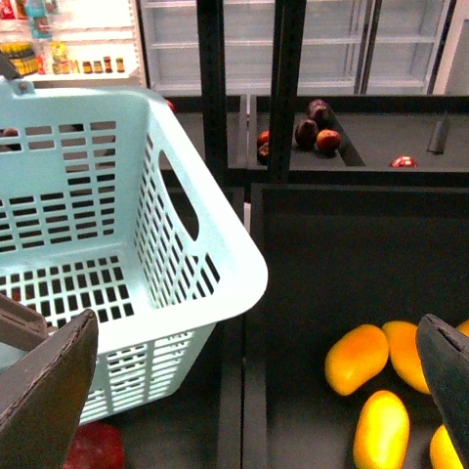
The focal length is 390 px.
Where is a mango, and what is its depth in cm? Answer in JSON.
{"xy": [381, 430], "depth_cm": 43.6}
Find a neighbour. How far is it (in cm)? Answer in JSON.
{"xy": [357, 356], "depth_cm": 52.9}
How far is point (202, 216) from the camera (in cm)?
28.3
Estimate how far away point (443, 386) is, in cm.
8.9
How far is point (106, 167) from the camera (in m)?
0.418
